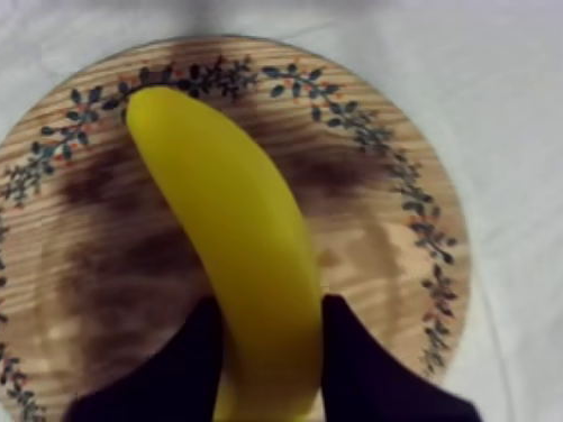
quick q: the surface at (524, 280) farther from cam than the surface at (141, 338)?
Yes.
Is the distance from the camera to the surface at (275, 49) smaller than the distance from the camera to the surface at (379, 303)?
Yes.
how about the surface at (151, 67), is it farther than 0.4 m from the camera
No.
Q: distance between the surface at (524, 280) and the surface at (141, 338) (m)? Round it. Leave out the unit.
0.26
